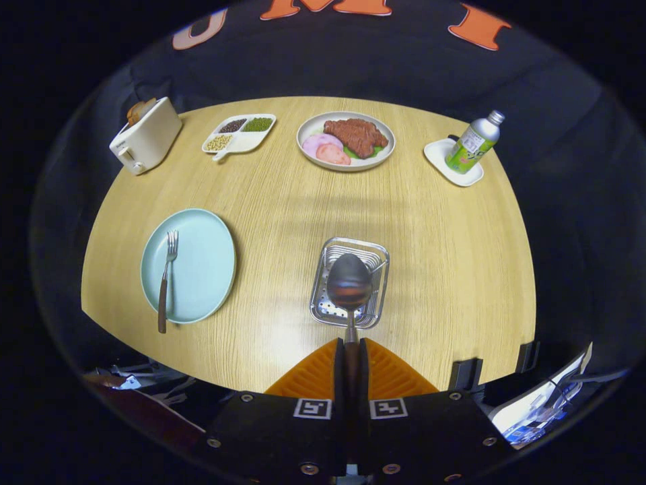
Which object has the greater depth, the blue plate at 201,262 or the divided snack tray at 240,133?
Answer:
The divided snack tray.
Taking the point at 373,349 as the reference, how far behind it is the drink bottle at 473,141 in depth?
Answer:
18.4 centimetres.
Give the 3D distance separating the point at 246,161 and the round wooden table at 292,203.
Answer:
16.3 centimetres.
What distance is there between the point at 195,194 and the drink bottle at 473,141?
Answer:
54.5 centimetres.
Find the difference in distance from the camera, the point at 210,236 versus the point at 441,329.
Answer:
5.8 centimetres.
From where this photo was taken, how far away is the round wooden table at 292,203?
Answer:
37.0 centimetres.
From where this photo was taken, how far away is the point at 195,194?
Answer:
37.9 centimetres.
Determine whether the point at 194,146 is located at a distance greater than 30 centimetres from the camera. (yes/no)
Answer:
Yes.
